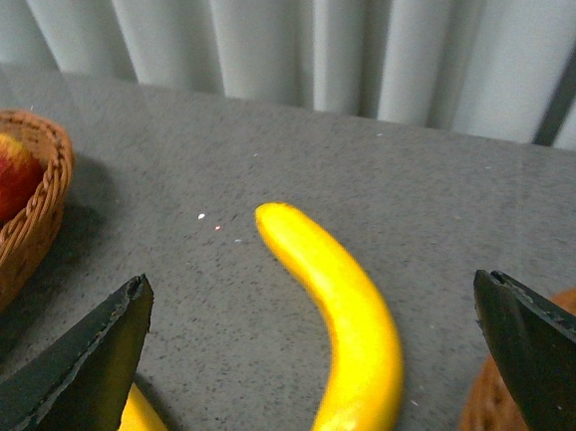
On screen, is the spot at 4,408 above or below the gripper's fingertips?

below

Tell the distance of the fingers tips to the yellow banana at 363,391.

about 0.13 metres

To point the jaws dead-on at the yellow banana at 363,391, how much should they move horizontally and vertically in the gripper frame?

right by 0.04 metres and down by 0.11 metres

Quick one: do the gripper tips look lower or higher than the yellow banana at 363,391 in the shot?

higher

